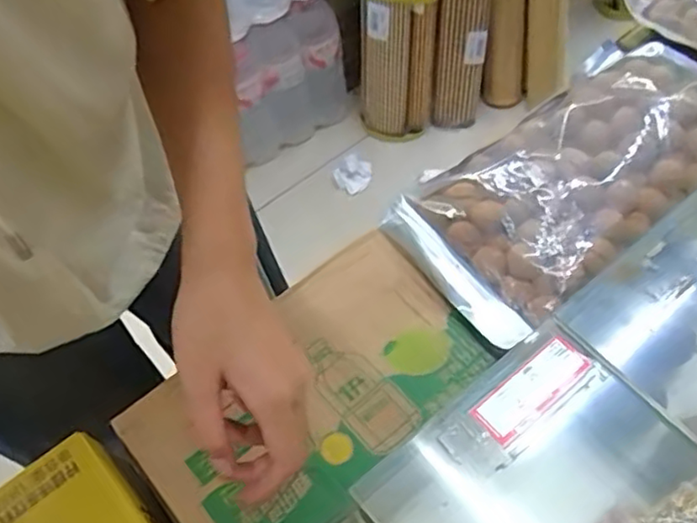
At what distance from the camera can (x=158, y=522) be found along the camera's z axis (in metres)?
0.498

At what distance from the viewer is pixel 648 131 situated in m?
0.568

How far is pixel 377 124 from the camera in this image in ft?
5.104

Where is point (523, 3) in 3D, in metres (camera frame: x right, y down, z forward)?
(0.388, -0.558, 1.441)

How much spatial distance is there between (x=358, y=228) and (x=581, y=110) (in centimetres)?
90.5

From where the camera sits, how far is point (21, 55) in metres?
0.283

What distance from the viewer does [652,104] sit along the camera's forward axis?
58.4 cm

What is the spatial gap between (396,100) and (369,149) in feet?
0.427

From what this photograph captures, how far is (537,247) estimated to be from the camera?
0.549 metres

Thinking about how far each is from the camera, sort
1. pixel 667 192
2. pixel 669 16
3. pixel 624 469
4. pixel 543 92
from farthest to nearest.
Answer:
pixel 543 92, pixel 669 16, pixel 667 192, pixel 624 469

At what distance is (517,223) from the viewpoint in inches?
22.05

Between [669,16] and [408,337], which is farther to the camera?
[669,16]

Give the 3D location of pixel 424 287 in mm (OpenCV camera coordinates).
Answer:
(71, 26, 582)

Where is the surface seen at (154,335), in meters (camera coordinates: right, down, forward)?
(-0.245, 0.098, 0.834)

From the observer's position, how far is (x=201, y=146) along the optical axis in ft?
1.192

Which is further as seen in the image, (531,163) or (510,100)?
(510,100)

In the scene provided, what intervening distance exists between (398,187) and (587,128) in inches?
36.90

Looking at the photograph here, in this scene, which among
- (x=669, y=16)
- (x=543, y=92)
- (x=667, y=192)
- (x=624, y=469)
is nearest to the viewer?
(x=624, y=469)

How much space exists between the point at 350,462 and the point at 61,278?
249 millimetres

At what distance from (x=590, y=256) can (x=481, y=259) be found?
9.3 cm

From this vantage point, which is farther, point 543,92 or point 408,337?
point 543,92

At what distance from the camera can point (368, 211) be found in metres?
1.509

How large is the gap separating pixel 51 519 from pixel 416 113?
123.2 cm
